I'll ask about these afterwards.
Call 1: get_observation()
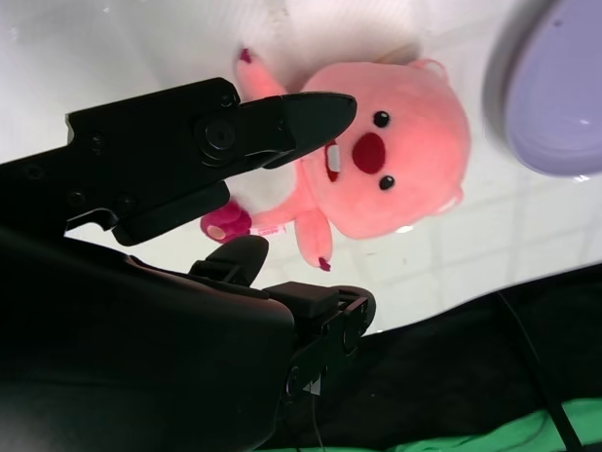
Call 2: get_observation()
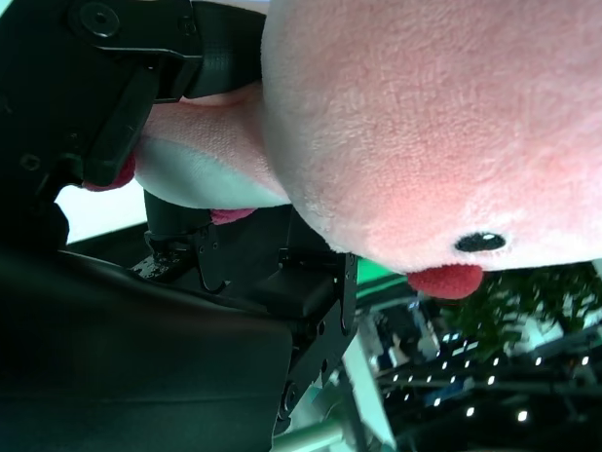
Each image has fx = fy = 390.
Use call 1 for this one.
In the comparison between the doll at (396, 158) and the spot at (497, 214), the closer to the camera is the doll at (396, 158).
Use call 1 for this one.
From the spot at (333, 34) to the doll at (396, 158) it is 0.101 m.
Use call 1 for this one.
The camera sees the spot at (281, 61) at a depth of 0.273 m.
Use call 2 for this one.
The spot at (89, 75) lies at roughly 0.061 m from the camera.
